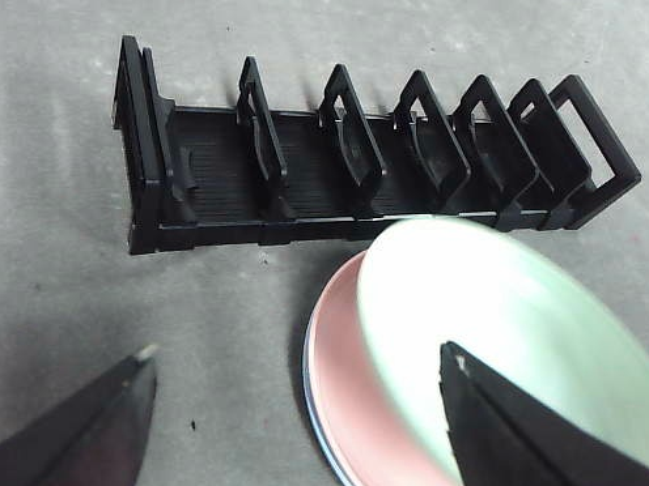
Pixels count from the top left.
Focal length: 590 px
[INFO] camera range to the surface at [463, 84]: 24.2 in.
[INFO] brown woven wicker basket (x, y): Not in this picture.
[INFO] range to the surface at [42, 420]: 3.6 in.
